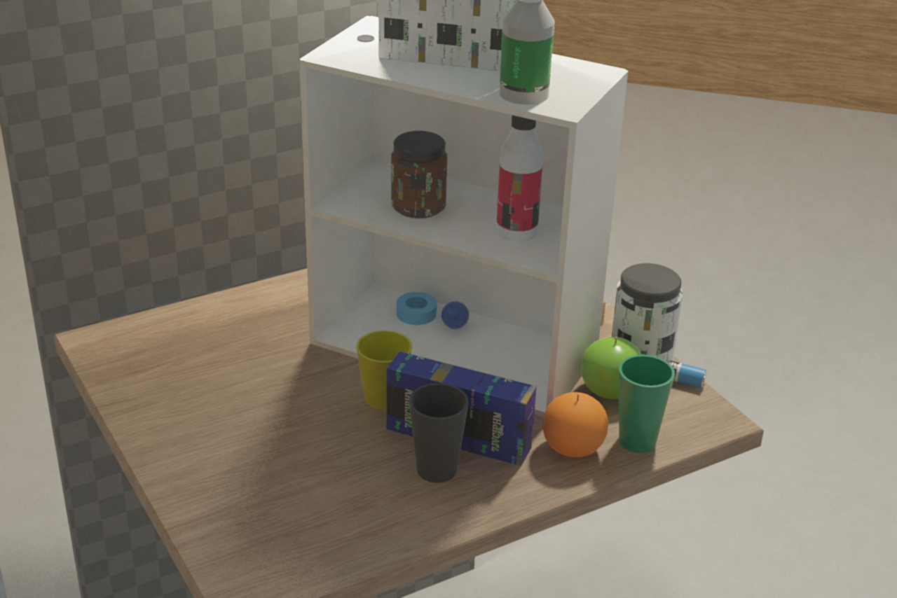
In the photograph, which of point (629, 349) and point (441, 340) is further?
point (441, 340)

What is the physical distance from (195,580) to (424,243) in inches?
19.72

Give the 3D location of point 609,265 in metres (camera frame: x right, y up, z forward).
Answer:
(0.446, 0.094, 3.687)

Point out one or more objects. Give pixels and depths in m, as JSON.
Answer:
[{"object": "coin", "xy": [365, 38], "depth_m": 1.684}, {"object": "cup", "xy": [378, 362], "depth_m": 1.678}]

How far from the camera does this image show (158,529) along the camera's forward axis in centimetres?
155.9

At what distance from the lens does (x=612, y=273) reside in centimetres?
365.0

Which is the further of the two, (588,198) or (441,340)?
(441,340)

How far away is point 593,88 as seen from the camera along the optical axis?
1.576 m

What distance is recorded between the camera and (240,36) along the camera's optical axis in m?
1.838

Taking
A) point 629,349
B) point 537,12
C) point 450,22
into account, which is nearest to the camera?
point 537,12

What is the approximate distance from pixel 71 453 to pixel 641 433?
35.74 inches

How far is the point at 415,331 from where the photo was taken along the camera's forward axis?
6.136 ft

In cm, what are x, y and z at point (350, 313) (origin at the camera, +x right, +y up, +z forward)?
(-14.1, -2.1, 190.5)

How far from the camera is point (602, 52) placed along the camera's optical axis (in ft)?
15.467

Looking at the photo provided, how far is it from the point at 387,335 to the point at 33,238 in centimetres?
51.7

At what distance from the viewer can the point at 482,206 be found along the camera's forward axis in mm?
1754

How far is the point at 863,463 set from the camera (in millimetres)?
2989

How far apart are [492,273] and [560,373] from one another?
0.725 ft
